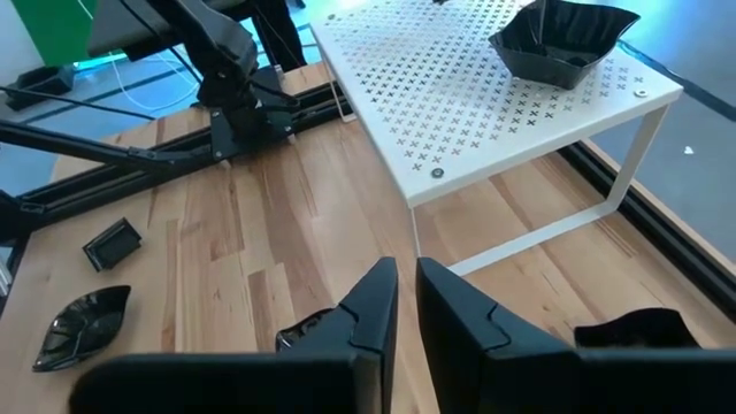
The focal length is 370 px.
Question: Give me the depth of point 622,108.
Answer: 27.8 cm

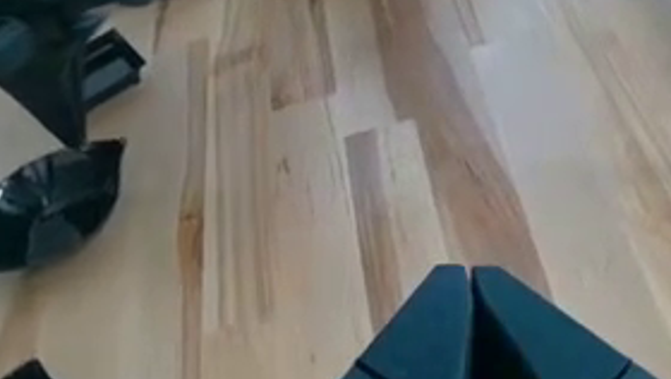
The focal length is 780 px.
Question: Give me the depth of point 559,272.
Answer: 37.0 cm

